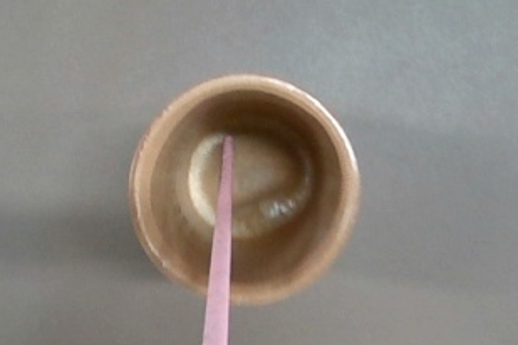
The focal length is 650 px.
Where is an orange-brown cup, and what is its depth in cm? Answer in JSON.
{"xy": [295, 164], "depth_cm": 31.8}
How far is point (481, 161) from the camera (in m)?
0.343
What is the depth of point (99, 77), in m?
0.341
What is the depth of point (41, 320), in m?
0.367
